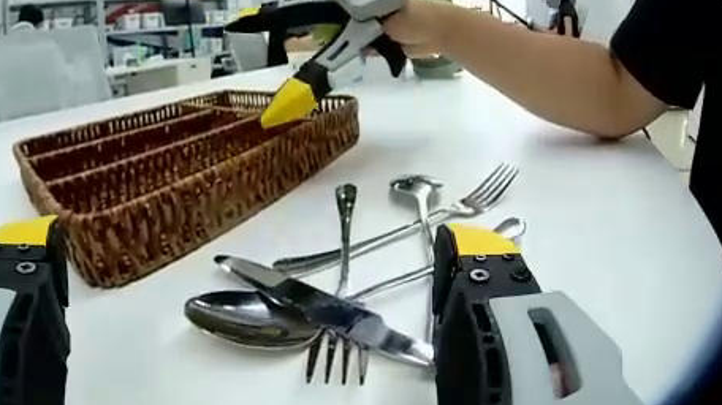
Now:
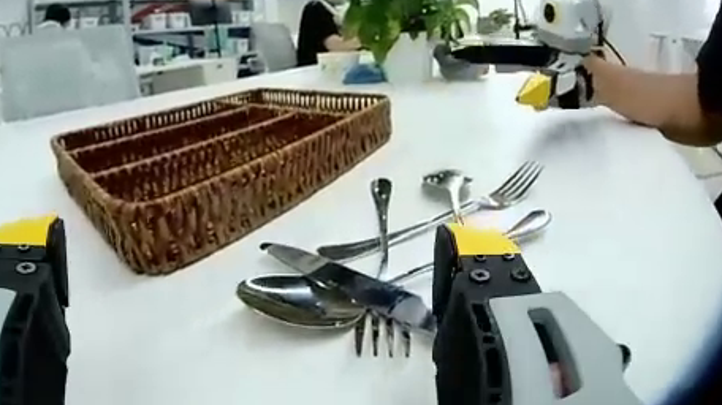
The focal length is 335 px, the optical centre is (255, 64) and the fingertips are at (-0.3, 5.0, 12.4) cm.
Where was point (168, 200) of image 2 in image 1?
[116, 210]
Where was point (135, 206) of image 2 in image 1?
[83, 217]
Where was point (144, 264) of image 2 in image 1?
[97, 277]
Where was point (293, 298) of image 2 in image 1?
[244, 316]
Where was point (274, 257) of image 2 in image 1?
[230, 269]
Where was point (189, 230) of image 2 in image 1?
[141, 241]
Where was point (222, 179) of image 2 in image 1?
[174, 188]
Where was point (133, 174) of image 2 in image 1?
[89, 182]
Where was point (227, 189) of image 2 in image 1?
[178, 198]
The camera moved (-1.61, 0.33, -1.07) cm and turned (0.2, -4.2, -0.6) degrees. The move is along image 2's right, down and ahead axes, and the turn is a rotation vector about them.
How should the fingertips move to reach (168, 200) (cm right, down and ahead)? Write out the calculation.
Same point in image 1: (116, 210)
Lens distortion: too large to triangulate
Depth by eye ≈ 18.1 cm
Right of the camera ≈ -5.1 cm
Down from the camera ≈ 8.0 cm
From the fingertips = (right, down, depth) - fingertips = (-5.1, 8.0, 18.1) - (-0.3, 5.0, 12.4) = (-4.8, 3.0, 5.7) cm
If I closed now, would that point be between the fingertips? no
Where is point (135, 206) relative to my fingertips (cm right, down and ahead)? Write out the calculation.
Same point in image 1: (83, 217)
Lens distortion: too large to triangulate
Depth by eye ≈ 17.0 cm
Right of the camera ≈ -6.8 cm
Down from the camera ≈ 8.1 cm
From the fingertips = (right, down, depth) - fingertips = (-6.8, 8.1, 17.0) - (-0.3, 5.0, 12.4) = (-6.5, 3.1, 4.6) cm
If I closed now, would that point be between the fingertips? no
